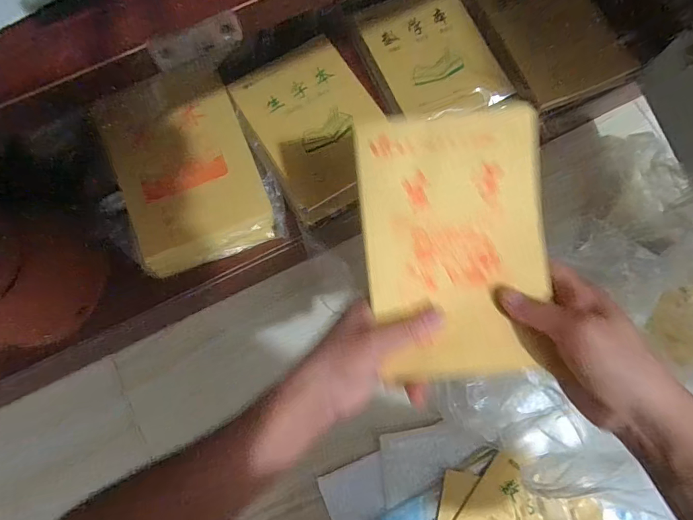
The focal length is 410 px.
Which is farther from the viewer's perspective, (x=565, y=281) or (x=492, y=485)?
(x=492, y=485)

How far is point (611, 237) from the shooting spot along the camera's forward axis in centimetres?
41.7

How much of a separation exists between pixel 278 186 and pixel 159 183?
118 mm

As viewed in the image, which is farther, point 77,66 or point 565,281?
point 77,66

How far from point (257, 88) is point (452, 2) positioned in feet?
0.864

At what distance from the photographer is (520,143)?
0.969 feet

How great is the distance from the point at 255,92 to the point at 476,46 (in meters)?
0.265

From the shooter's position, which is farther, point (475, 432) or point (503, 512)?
point (503, 512)

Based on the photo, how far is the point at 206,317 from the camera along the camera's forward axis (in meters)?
0.535

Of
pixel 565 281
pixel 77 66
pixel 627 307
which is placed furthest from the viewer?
pixel 627 307

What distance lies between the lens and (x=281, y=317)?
56.0cm

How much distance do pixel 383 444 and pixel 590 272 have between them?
0.988 feet

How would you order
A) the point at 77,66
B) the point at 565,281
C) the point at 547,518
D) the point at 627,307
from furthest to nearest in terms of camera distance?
the point at 547,518
the point at 627,307
the point at 77,66
the point at 565,281

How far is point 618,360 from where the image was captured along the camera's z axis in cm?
24.7

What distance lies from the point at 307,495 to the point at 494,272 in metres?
0.371

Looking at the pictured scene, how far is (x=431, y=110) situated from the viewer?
469 mm

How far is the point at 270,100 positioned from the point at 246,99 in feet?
0.085

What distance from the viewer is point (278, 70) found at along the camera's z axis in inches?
18.43

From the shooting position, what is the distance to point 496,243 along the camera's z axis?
1.007 ft

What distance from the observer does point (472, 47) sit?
488mm

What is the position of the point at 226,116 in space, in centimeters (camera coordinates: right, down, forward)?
(-12.7, -15.2, 43.8)

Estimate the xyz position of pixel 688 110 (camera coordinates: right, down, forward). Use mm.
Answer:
(368, -161, 445)

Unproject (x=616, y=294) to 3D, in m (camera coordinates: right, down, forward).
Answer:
(0.270, 0.035, 0.413)
